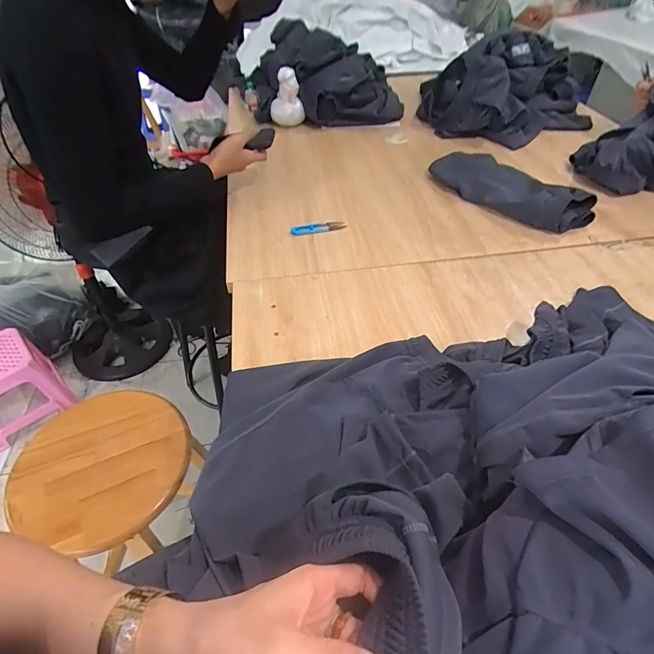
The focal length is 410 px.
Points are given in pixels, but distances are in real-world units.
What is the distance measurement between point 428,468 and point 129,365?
1.420m

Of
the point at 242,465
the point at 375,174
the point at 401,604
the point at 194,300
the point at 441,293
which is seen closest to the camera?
the point at 401,604

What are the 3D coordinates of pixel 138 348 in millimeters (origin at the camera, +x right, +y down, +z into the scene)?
(-750, 87, 1623)

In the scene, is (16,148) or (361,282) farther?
(16,148)

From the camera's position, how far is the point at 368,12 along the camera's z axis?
1.573 meters

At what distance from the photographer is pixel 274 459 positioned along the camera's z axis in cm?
49.0

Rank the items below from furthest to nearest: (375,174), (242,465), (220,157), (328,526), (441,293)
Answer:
(375,174) → (220,157) → (441,293) → (242,465) → (328,526)

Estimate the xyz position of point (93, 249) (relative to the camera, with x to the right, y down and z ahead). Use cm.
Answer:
(-44.9, -14.9, 78.5)

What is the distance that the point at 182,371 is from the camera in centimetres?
156.3

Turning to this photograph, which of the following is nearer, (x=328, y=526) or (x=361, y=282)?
(x=328, y=526)

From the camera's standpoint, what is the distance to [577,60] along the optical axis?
2.220 metres

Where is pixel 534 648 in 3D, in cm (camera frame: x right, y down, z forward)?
(13.6, 21.1, 26.8)

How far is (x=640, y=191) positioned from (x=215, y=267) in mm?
973

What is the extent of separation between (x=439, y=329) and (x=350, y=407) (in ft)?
0.754

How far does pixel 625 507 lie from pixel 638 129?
962mm

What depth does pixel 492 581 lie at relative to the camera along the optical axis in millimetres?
306

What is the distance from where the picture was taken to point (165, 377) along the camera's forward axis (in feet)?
5.129

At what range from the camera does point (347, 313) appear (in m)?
0.691

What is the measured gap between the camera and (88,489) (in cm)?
64.5

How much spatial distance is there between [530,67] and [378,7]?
76.3 cm

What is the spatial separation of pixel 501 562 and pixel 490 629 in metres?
0.044

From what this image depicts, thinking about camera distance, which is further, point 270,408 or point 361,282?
point 361,282

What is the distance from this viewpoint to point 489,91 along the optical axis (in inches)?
43.54
